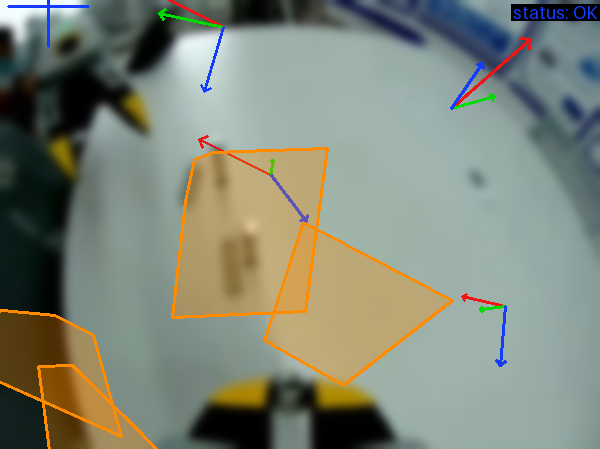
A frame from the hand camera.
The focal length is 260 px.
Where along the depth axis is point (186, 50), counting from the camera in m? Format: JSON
{"estimate_m": 0.476}
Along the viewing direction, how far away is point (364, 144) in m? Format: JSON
{"estimate_m": 0.338}
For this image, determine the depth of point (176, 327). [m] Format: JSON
{"estimate_m": 0.188}
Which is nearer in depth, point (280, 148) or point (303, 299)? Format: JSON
{"estimate": "point (303, 299)"}
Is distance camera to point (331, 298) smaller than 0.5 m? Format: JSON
{"estimate": true}
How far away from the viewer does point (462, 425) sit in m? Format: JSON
{"estimate_m": 0.165}
